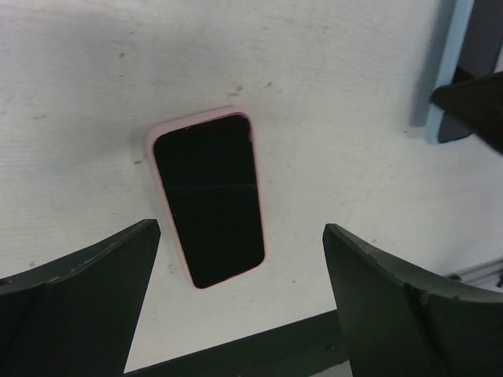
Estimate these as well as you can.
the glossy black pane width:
68mm
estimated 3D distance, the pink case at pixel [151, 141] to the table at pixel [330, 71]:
146mm
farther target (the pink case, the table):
The table
